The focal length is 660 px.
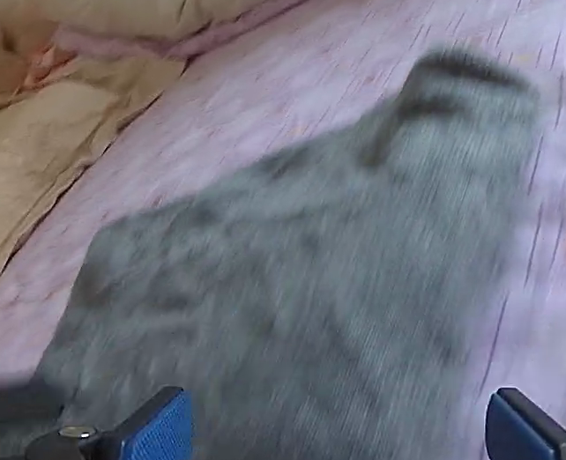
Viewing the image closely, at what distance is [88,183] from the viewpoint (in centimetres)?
68.9

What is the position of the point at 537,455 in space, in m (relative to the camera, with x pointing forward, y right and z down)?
(0.098, 0.041, 0.037)

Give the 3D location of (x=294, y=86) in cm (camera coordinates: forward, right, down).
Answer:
(48.4, 0.7, -10.7)

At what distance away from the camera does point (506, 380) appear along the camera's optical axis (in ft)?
0.577

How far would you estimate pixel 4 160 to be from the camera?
29.01 inches

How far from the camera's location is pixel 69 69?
89.7cm

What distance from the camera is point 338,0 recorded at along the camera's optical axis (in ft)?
2.027

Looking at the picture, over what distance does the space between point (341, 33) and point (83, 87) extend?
0.434 metres

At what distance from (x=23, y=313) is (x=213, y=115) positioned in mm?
229

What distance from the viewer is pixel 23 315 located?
493 mm

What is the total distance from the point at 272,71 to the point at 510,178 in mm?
357

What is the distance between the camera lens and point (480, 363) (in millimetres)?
186

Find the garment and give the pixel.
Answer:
[298, 271]

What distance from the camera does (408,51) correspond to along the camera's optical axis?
16.03 inches
